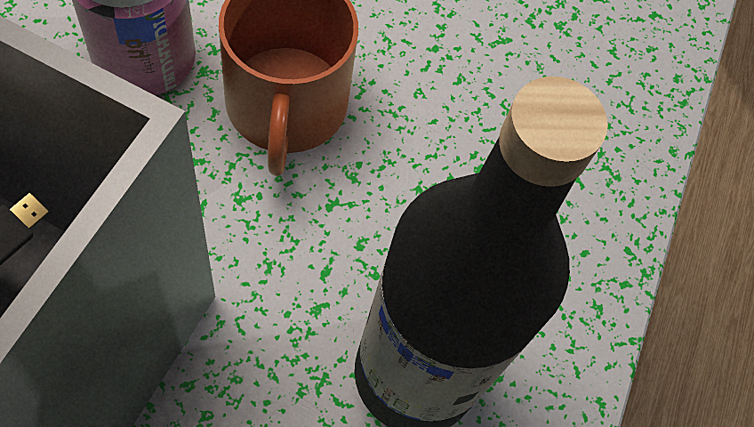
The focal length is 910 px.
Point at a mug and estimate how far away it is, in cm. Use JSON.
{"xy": [287, 54], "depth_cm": 63.1}
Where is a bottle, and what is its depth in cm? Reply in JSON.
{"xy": [477, 264], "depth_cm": 34.0}
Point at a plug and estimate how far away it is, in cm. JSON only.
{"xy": [19, 224], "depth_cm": 40.4}
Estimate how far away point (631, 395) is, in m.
1.334
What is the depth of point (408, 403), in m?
0.475
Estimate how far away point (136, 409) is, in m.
0.511
